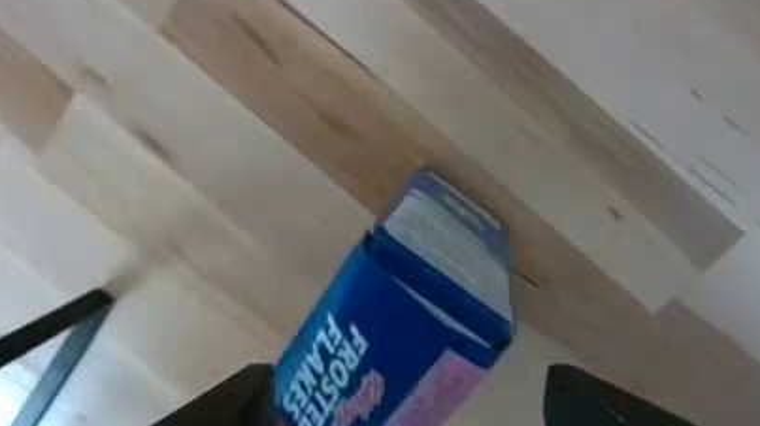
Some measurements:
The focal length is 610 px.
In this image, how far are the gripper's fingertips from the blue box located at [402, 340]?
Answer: Approximately 2.5 centimeters.
